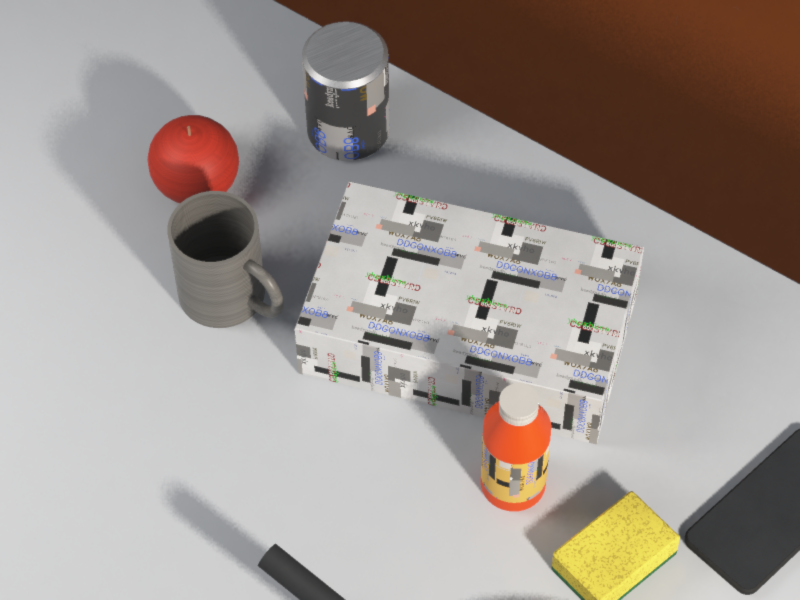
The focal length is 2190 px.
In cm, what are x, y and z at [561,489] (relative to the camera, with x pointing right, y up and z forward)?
(13.0, -15.2, 175.6)

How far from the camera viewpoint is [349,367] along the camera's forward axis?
1.785 m

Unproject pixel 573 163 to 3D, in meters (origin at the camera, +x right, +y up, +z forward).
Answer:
(0.154, 0.121, 1.935)

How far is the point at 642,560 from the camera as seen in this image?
5.540ft

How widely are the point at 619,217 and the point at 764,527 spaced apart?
0.322m

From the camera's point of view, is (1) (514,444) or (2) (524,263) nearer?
(1) (514,444)

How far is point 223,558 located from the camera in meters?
1.724

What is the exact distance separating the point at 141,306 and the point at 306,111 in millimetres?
228

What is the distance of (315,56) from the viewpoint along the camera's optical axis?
1863 mm

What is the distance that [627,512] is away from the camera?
1.711 meters

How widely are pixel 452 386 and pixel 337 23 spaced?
0.344 m

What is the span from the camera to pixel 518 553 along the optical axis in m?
1.725

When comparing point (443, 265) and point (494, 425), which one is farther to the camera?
point (443, 265)

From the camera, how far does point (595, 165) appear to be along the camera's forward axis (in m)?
2.989

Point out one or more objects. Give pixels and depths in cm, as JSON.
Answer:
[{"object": "can", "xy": [346, 90], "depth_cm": 185.1}, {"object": "bottle", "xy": [515, 449], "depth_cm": 166.7}]

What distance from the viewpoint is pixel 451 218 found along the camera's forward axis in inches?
71.55
